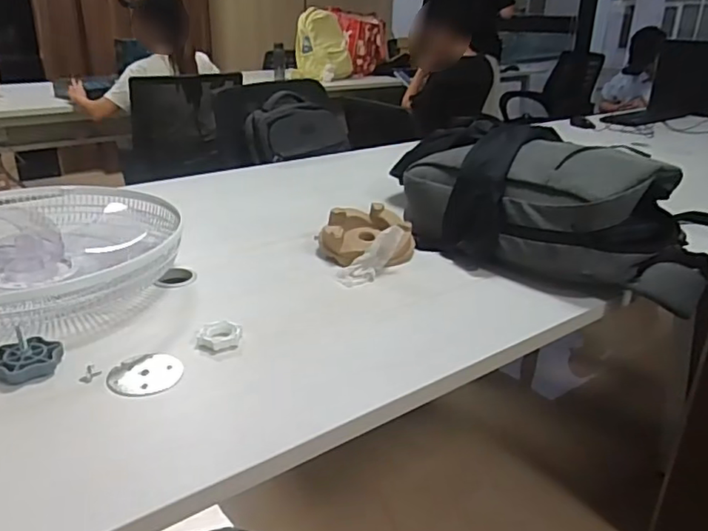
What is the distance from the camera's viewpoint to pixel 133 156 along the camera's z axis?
242.1 cm

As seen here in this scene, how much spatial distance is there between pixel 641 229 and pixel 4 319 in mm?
867

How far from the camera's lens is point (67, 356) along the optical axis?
693 millimetres

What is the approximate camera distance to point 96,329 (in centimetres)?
75.2

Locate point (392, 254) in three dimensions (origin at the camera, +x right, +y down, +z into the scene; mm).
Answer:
(60, -18, 949)

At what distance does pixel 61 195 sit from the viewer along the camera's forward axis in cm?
106.5

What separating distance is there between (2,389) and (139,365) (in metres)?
0.145

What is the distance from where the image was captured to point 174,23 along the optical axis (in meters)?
2.437

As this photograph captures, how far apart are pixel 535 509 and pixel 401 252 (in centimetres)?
83.8

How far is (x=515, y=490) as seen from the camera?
4.806 ft

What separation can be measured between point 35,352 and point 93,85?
2287 millimetres

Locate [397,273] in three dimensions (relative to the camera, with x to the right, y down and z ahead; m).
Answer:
(0.069, 0.013, 0.956)

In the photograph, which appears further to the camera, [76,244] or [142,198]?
[142,198]

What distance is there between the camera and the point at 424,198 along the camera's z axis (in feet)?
3.508

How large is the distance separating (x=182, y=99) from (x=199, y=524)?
5.811 ft

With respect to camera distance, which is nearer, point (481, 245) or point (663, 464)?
point (481, 245)

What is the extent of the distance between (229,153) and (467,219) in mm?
1311

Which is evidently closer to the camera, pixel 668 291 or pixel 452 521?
pixel 668 291

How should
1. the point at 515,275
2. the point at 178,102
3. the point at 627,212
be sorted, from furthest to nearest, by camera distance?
the point at 178,102 > the point at 515,275 > the point at 627,212

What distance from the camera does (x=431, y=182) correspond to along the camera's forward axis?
3.482 ft

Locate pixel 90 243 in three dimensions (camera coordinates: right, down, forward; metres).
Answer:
(-0.422, -0.036, 0.933)

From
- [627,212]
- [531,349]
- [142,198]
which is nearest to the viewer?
[531,349]

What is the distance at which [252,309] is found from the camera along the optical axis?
0.815 m
